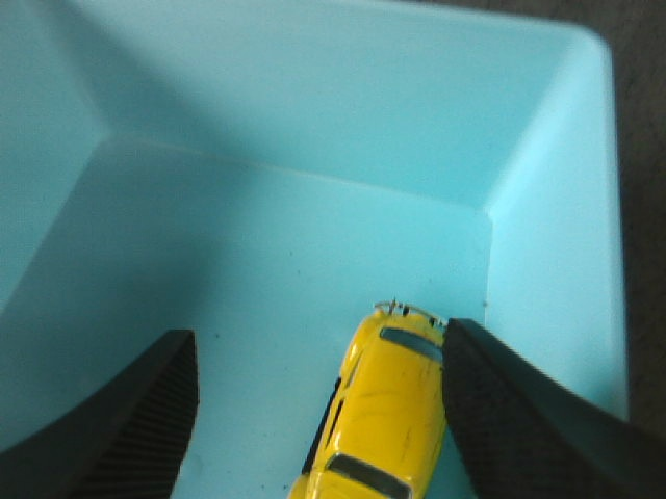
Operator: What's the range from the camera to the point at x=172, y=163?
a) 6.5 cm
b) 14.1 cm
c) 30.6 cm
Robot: c
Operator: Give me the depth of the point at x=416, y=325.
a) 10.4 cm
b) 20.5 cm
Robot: b
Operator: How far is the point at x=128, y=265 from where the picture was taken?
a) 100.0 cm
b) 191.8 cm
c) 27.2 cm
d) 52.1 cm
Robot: c
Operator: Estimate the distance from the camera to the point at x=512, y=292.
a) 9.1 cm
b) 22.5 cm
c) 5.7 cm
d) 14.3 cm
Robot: b
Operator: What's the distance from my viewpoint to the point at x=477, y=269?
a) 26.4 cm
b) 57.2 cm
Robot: a
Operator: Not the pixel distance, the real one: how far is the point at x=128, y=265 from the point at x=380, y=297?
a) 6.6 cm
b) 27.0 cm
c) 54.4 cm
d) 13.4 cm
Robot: d
